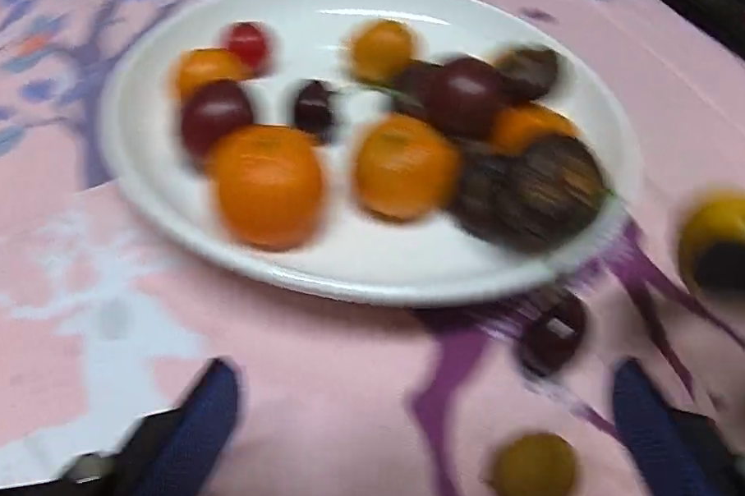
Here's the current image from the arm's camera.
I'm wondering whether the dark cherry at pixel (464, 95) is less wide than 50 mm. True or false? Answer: True
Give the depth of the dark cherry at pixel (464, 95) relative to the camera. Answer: The dark cherry at pixel (464, 95) is at a depth of 202 mm.
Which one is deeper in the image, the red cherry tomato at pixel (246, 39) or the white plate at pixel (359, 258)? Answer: Comparing how far the white plate at pixel (359, 258) and the red cherry tomato at pixel (246, 39) are from the camera, the farther is the red cherry tomato.
